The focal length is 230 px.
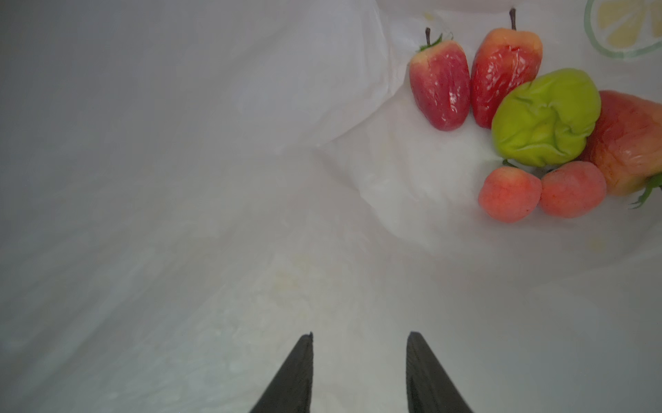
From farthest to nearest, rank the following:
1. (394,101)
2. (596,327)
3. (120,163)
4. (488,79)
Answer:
1. (120,163)
2. (394,101)
3. (488,79)
4. (596,327)

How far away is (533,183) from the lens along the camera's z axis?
0.174m

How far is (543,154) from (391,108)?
0.140 m

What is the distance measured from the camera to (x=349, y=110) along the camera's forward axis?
26.1 centimetres

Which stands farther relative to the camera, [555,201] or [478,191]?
[478,191]

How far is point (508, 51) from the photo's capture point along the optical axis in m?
0.195

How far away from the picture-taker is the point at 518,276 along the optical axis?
187 mm

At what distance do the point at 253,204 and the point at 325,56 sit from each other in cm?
19.4

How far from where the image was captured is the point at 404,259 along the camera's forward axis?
210 millimetres

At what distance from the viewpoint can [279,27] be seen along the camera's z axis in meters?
0.327

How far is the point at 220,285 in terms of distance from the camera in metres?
0.244

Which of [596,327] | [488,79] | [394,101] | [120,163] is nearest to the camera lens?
[596,327]

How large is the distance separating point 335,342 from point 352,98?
0.237 m

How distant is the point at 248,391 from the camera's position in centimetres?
21.1

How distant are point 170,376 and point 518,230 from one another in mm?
351

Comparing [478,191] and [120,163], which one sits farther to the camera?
[120,163]

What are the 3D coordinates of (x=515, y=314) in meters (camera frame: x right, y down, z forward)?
(0.134, 0.076, 0.180)

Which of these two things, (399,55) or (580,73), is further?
(399,55)

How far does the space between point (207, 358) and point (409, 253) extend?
21.8cm

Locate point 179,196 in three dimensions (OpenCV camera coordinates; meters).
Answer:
(-0.207, -0.016, 0.292)

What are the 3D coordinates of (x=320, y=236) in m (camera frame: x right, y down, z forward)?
(-0.022, 0.025, 0.233)

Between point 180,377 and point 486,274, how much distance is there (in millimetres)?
300

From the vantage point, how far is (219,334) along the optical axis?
0.756ft
